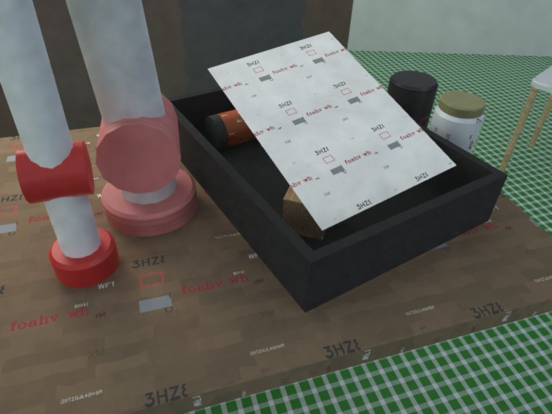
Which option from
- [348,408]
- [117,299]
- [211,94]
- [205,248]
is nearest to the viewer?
[117,299]

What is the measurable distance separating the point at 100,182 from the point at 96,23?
278mm

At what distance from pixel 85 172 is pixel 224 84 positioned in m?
0.27

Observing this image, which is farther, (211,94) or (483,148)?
(483,148)

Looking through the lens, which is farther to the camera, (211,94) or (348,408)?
(348,408)

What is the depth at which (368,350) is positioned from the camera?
450mm

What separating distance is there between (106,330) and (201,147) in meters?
0.26

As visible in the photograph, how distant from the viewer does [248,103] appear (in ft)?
2.00

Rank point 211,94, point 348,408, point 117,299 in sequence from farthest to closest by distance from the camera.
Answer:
point 348,408 > point 211,94 > point 117,299

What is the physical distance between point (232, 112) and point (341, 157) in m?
0.22

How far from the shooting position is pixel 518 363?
133.7 centimetres

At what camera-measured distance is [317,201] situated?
53.2cm

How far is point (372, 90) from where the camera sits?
25.35 inches

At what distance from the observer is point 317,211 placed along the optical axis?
52.4 centimetres

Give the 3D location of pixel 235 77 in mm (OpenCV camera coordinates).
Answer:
(-57, -182, 634)

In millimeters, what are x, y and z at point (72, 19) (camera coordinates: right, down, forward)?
(-193, -178, 428)

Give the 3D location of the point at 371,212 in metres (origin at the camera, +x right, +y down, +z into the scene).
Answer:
(0.129, 0.007, 0.607)

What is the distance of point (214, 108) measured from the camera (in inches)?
29.03

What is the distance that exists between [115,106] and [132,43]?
0.226 feet

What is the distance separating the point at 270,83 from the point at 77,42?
485 millimetres

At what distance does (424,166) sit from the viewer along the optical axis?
57.5 cm

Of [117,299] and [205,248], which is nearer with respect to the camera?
[117,299]

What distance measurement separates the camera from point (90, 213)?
467 millimetres
